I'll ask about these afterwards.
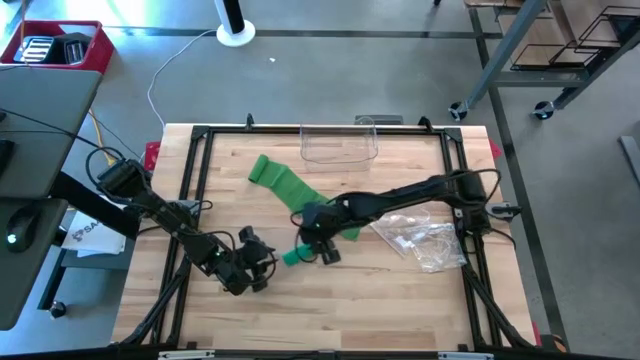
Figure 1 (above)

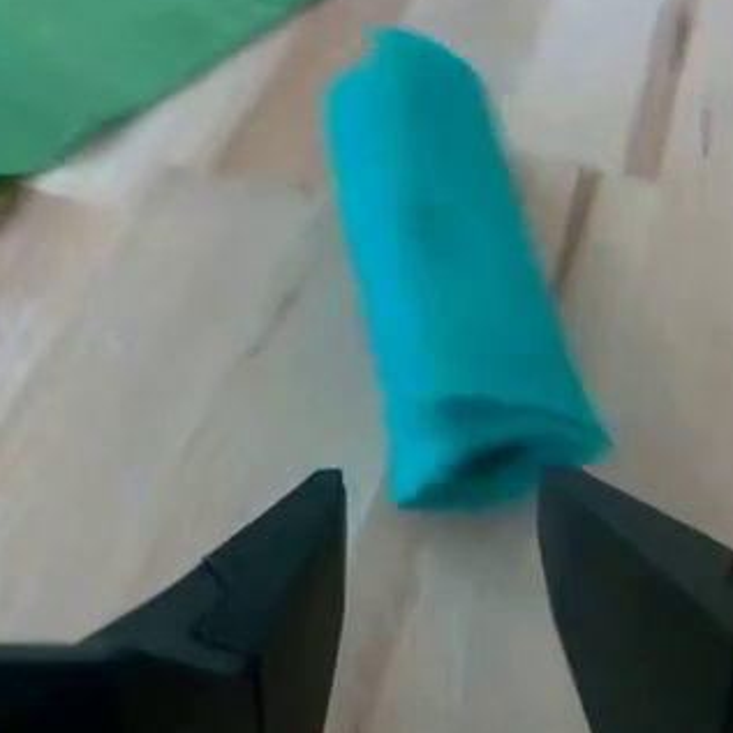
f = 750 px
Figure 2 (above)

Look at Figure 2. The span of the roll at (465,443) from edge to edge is 3.9 cm.
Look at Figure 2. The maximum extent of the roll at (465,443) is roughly 10.8 cm.
